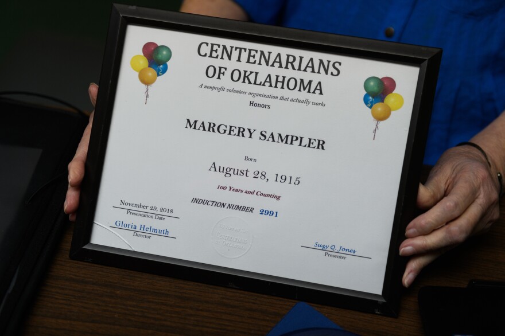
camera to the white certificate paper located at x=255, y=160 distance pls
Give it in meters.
It's roughly 0.688 meters from the lens.

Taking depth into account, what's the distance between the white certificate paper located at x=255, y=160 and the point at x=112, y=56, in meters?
About 0.165 meters, straight-line.

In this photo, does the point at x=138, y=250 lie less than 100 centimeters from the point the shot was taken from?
yes

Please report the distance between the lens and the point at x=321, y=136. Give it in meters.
Depth: 0.682 meters.

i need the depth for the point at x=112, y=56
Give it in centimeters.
Maybe 68.9 centimeters.

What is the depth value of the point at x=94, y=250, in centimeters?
Looks like 69.6 centimeters.

